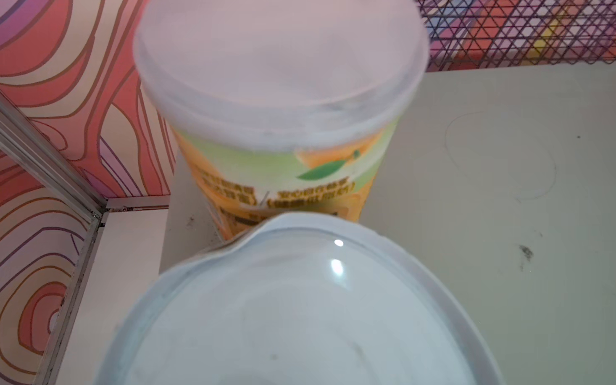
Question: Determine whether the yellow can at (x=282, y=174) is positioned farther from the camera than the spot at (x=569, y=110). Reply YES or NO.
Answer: NO

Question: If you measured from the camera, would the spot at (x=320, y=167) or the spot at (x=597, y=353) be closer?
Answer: The spot at (x=320, y=167) sits closer.

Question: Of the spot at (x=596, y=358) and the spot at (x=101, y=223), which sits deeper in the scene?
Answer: The spot at (x=101, y=223) is the farther one.

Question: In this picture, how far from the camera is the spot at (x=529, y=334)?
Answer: That's 120 mm.

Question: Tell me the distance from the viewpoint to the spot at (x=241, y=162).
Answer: Maybe 63 mm.

